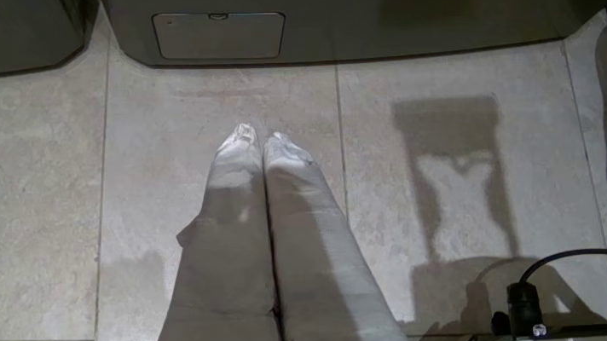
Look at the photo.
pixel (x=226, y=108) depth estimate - 80.3 centimetres
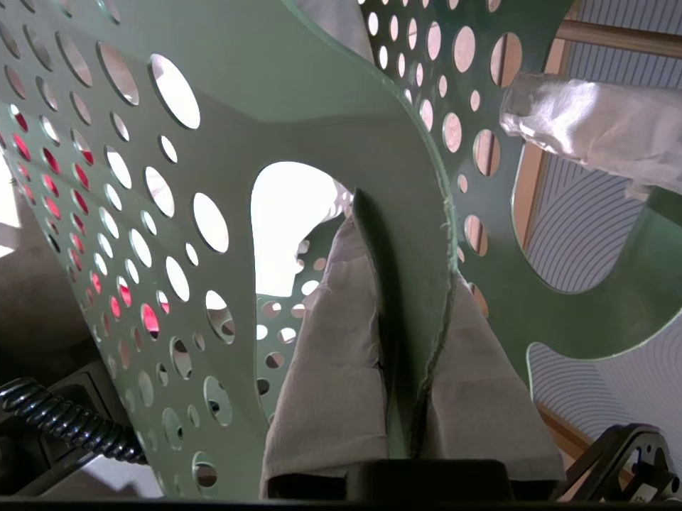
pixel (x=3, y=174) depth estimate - 45.1 centimetres
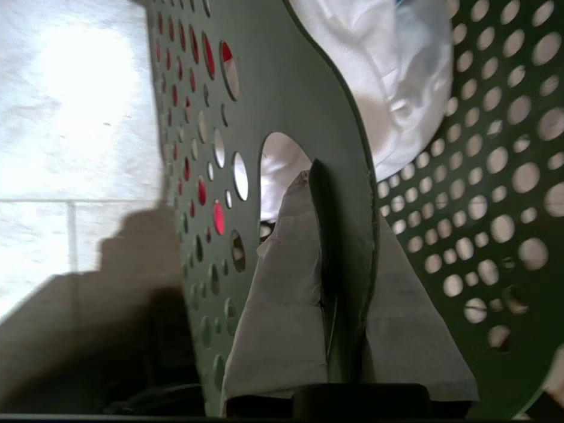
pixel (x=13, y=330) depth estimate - 48.9 centimetres
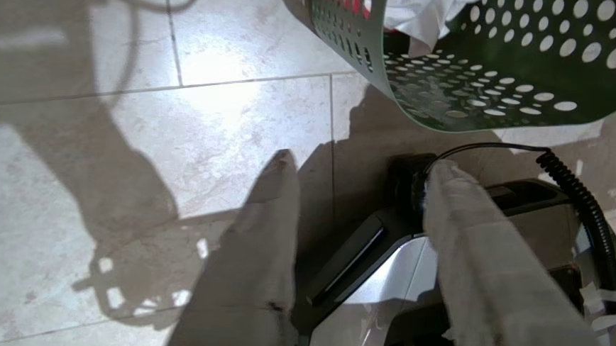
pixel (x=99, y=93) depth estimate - 59.8 centimetres
